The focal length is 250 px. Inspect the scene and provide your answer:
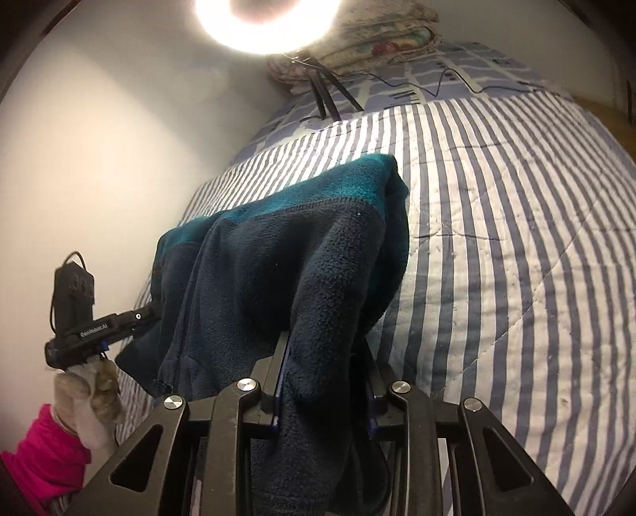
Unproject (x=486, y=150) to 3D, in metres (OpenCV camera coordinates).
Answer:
(0.215, -0.153, 0.230)

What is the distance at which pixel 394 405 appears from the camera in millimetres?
68

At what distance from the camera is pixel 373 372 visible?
8.3cm

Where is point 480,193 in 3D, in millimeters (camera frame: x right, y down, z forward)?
(175, -82, 212)

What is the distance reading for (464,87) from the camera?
1.110 ft

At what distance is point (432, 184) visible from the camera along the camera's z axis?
0.26 m

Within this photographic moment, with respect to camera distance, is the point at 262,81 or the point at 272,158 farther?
the point at 262,81

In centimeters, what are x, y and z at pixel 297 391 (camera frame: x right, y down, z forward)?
(-0.7, 4.1, 7.4)

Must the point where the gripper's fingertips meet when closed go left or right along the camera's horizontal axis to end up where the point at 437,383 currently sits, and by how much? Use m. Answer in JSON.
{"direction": "right", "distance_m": 0.091}

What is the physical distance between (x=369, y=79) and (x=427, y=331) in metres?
0.80

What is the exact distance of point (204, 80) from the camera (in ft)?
1.93

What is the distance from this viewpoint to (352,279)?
89 mm

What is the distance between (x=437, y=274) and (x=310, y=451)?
7.34 inches

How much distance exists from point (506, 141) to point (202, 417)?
1.309 ft

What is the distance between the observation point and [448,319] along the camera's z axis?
178mm

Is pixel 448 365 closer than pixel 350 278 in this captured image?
No

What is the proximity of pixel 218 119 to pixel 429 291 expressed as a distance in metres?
0.83

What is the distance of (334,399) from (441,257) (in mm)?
183

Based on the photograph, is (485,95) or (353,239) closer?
(353,239)

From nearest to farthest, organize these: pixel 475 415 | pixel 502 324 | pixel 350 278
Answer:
pixel 475 415 → pixel 350 278 → pixel 502 324

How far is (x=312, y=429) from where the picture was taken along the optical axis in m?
0.07

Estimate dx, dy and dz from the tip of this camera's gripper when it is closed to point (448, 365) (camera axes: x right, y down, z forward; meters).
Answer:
(0.100, 0.039, 0.032)

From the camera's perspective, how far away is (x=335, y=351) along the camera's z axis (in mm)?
80

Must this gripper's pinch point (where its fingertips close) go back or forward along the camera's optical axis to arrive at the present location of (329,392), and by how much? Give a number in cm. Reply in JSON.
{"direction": "back", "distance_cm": 5.5}

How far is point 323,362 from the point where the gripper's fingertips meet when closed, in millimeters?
52

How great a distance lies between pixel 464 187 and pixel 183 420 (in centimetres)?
30.4

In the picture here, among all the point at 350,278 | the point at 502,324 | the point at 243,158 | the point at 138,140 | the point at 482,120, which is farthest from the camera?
the point at 243,158
